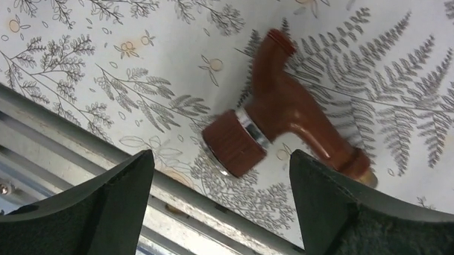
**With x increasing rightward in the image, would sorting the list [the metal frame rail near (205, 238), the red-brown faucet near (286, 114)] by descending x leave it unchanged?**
no

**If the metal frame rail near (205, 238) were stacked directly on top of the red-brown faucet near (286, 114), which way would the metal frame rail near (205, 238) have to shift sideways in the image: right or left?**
right

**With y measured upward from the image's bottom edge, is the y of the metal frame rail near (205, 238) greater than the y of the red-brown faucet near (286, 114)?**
no

